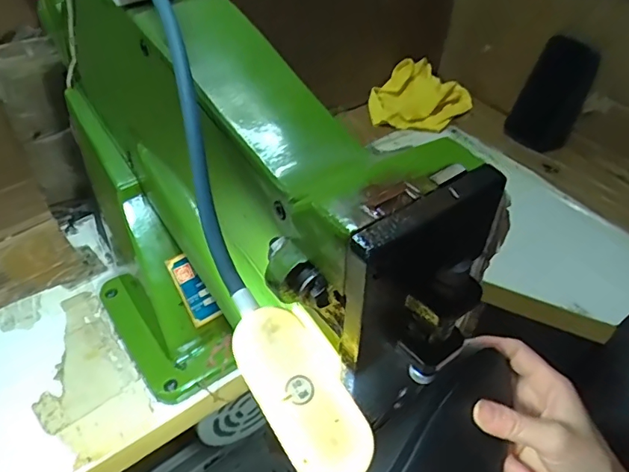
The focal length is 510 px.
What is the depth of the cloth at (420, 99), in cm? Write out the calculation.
Opposite edges: (367, 101), (472, 101)
True size ~ 18.5 cm
Size in the image = 472 - 367 = 105 px
Distance = focal length * true size / size in the image = 510 * 18.5 / 105 = 89.9 cm
